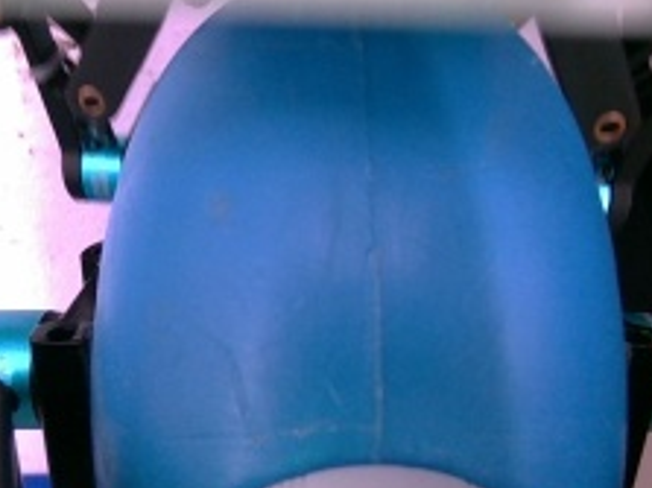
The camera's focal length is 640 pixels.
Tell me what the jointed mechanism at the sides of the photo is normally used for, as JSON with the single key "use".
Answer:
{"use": "gripping and holding objects"}
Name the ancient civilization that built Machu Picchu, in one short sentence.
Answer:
Machu Picchu was built by the Inca.
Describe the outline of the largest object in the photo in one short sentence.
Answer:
It has a rounded, oval-like outline with curved sides.
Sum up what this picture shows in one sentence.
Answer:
A close-up of a large, smooth blue object with a thin seam down its middle, flanked by black and teal gripper parts.
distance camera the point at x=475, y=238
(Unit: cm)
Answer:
6.9
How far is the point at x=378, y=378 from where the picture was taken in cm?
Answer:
6.5
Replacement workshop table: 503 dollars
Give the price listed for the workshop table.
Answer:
503 dollars
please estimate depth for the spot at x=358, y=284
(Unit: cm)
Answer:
6.7
